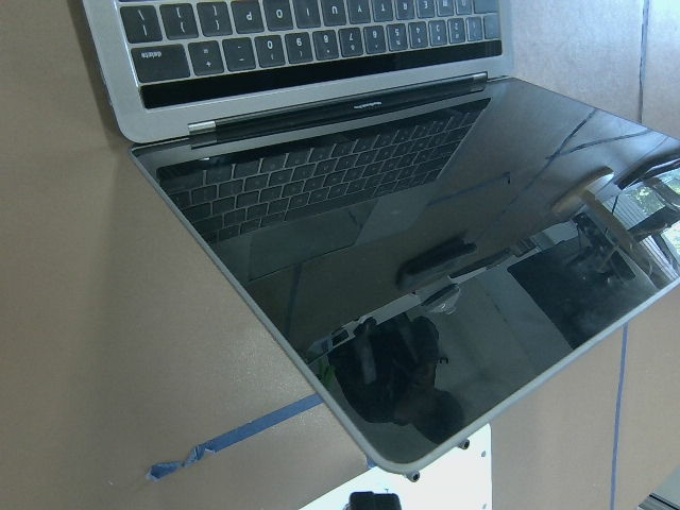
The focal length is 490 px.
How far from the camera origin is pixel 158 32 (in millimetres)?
243

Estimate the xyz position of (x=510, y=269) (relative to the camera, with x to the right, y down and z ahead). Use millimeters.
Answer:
(62, 4, 181)

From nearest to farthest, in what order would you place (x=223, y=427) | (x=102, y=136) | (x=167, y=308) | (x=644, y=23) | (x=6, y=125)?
(x=6, y=125)
(x=102, y=136)
(x=167, y=308)
(x=223, y=427)
(x=644, y=23)

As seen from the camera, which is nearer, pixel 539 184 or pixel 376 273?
pixel 376 273

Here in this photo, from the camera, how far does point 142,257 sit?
0.872ft

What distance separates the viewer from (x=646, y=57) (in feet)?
1.73

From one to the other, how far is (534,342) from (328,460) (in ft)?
0.84

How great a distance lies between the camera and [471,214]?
8.27 inches

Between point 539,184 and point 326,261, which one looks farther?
point 539,184

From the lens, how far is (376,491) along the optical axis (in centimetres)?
38.4

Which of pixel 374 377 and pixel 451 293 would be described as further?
pixel 451 293

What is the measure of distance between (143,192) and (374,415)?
18.9cm

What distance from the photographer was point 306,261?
178 mm

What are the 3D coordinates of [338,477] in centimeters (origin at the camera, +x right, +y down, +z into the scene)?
(-0.2, 16.7, 37.5)

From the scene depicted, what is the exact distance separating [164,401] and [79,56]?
0.615 ft

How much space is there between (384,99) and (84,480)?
0.943 ft

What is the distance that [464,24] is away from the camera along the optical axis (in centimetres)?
35.8

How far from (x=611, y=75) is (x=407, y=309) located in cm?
46.0

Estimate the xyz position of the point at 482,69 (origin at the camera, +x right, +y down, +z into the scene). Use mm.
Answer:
(108, -143, 374)

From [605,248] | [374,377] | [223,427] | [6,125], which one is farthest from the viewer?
[223,427]

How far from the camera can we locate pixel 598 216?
21.5 cm

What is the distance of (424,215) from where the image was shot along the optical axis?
0.21 m

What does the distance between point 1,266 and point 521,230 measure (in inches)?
9.23
